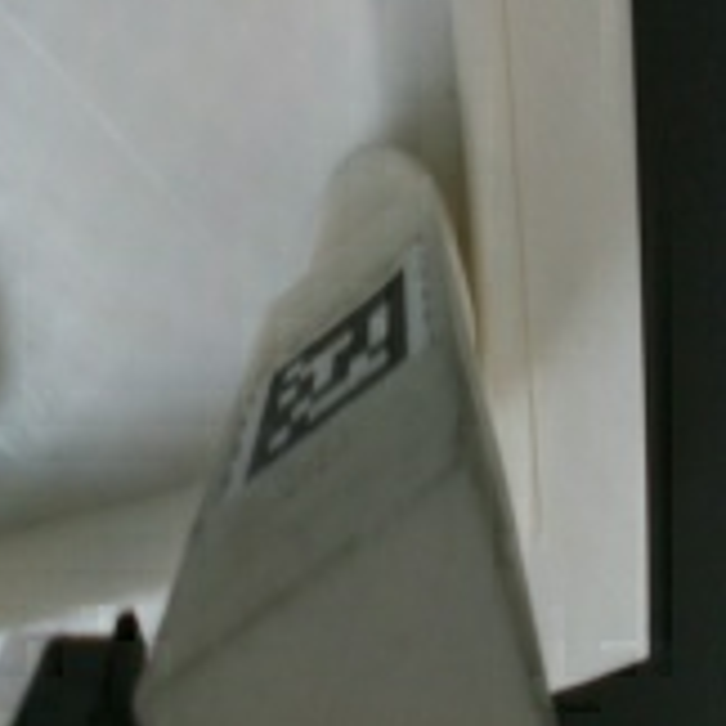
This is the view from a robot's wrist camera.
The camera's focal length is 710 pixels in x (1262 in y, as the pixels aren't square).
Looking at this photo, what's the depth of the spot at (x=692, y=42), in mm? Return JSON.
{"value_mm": 143}
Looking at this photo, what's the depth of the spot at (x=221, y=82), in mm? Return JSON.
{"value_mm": 142}
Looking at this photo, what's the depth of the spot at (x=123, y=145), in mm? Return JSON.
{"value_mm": 145}
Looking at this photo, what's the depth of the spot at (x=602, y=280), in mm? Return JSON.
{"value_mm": 125}
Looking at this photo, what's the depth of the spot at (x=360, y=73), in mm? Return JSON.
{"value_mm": 142}
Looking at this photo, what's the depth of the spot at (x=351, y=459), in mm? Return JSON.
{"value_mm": 68}
